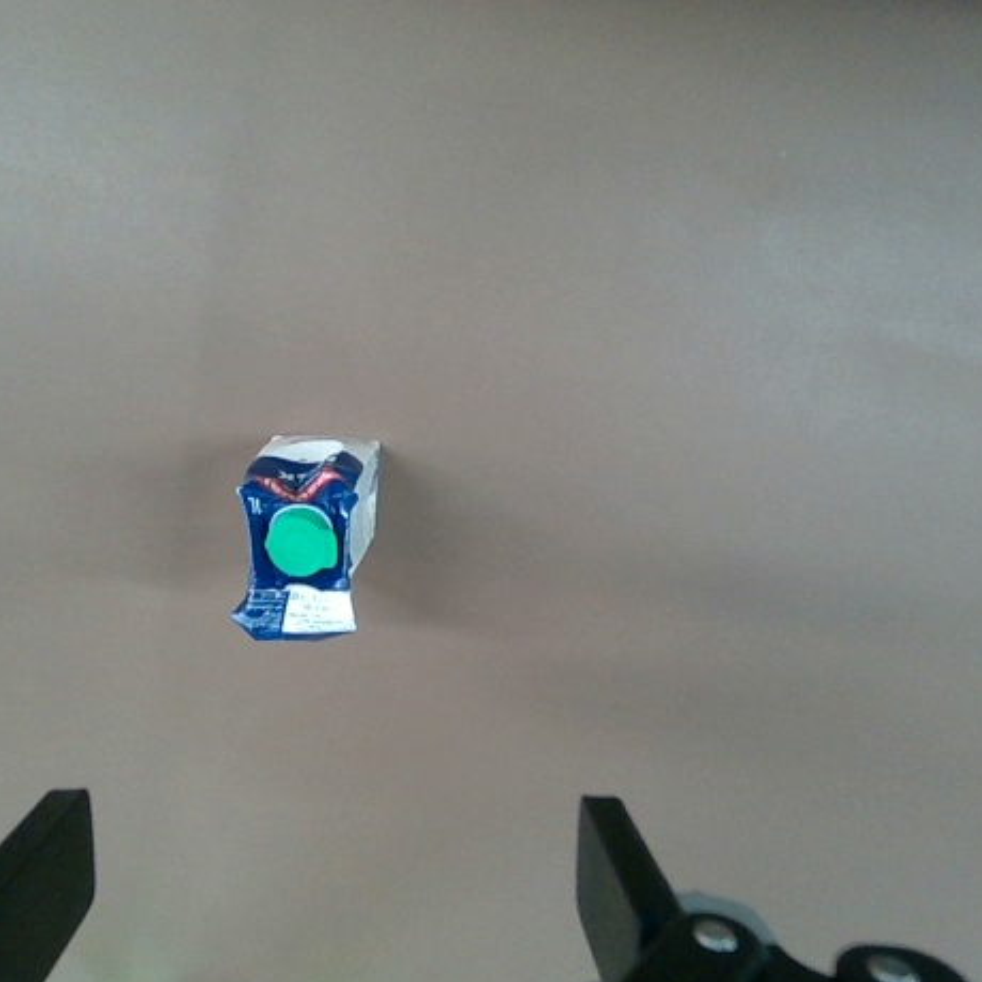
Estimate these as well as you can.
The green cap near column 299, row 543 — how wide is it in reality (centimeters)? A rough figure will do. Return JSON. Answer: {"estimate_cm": 3}
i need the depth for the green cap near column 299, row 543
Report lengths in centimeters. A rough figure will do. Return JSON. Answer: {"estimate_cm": 39}
